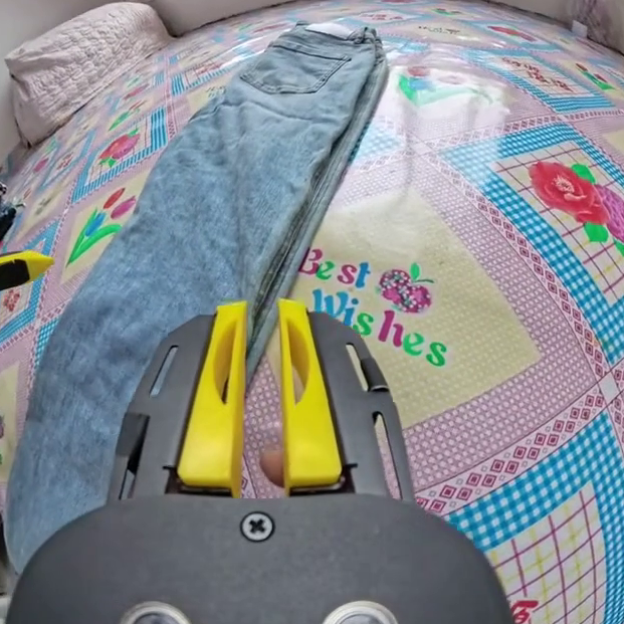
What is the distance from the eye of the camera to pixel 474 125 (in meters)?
0.268

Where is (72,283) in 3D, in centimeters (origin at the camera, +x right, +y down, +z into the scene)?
(-30.7, -3.9, 28.6)

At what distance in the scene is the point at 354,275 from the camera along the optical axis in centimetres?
21.2

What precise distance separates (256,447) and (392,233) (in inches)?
7.35

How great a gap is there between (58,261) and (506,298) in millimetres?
546

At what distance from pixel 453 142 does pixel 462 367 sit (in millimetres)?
238

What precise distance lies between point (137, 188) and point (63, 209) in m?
0.234

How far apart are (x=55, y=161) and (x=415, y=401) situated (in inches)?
44.29

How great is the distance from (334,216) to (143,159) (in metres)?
0.371

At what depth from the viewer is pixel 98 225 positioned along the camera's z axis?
327mm

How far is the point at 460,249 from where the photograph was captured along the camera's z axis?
20.6 cm

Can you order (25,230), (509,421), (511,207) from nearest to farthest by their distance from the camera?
(509,421)
(511,207)
(25,230)

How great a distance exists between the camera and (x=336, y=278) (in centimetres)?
21.3

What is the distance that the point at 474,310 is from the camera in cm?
18.4

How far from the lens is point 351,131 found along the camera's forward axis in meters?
0.282

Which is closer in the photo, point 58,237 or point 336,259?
point 336,259

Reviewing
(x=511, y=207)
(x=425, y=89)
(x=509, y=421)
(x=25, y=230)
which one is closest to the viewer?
(x=509, y=421)

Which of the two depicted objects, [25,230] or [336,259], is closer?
[336,259]

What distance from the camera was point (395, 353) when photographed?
0.183 meters

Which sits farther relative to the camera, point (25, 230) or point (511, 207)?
point (25, 230)

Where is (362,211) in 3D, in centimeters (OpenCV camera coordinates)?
(4.4, -8.5, 23.6)

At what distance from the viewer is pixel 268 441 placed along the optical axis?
0.171 meters

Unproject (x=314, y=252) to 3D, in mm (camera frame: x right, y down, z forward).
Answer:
(2, -47, 227)
